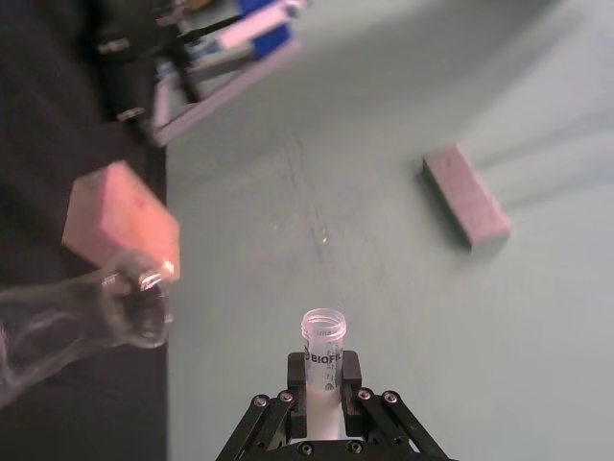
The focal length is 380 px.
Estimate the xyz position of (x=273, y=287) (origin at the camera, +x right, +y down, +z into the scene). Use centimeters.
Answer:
(-7.2, 12.7, 85.6)

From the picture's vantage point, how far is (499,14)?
1.13m

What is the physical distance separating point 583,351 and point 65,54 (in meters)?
0.89

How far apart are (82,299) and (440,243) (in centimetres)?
68.5

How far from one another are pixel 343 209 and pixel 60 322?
68.3 cm

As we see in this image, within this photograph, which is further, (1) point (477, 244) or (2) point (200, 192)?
(2) point (200, 192)

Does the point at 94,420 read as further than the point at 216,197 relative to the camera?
No

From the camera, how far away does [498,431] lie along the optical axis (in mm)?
616

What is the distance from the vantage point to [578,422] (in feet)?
1.97

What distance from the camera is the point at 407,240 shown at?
0.84m

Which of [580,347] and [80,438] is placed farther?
[580,347]

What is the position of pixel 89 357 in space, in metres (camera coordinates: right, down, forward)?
(-0.192, 0.112, 0.333)

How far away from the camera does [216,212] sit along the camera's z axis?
1.00 metres

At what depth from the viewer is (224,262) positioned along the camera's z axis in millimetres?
922

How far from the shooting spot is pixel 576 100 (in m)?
0.92

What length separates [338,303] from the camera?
0.80m

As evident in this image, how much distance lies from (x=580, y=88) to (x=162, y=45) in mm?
1044
